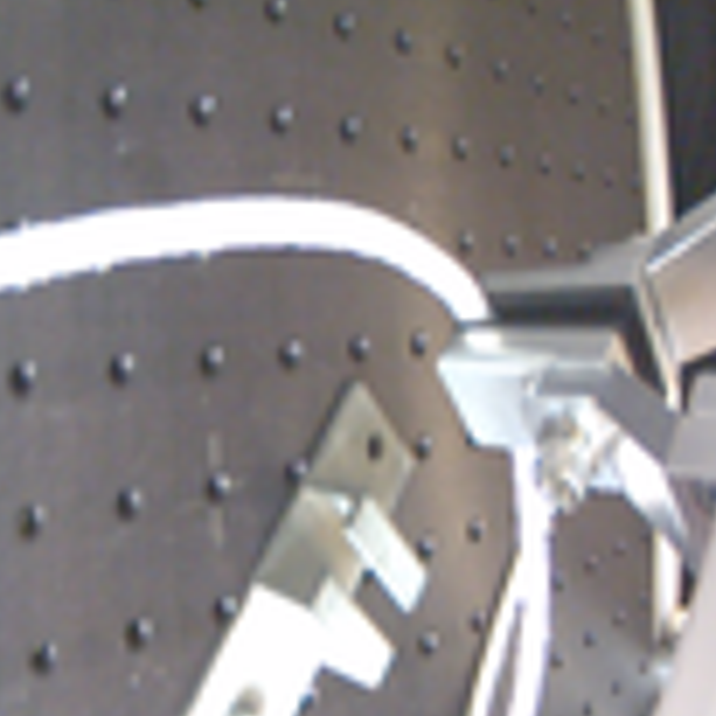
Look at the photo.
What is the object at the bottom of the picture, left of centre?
It is a flat metal strip with bent tabs and holes, like a bracket.

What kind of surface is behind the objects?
A dark panel with rows of holes

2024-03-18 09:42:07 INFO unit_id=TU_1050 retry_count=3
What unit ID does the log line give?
The unit ID is TU_1050.

For this photo, is the bracket at (316, 587) or the spot at pixel (358, 323) closer to the camera?
I'd say the bracket at (316, 587).

How far back is the spot at pixel (351, 364) relative to the spot at pixel (156, 52), as seen by the camera? Round it.
Just about 0.04 metres.

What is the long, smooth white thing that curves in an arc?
It looks like a thick white cable or tube.

